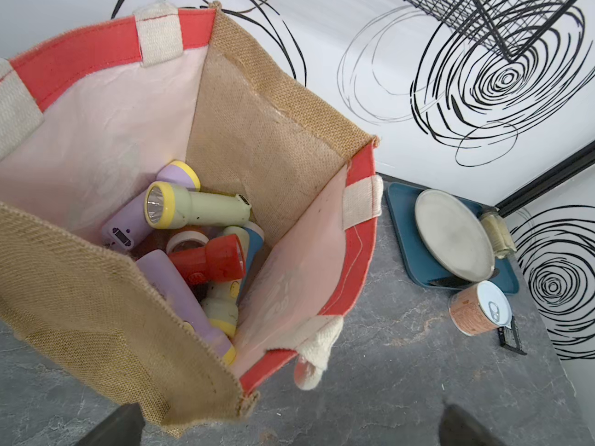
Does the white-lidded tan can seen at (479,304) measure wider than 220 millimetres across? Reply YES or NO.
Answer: NO
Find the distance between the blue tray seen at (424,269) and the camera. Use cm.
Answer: 57.4 centimetres, roughly.
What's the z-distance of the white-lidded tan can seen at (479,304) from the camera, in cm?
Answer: 50.9 centimetres, roughly.
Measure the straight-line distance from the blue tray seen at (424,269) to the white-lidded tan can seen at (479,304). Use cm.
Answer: That's roughly 10.2 centimetres.
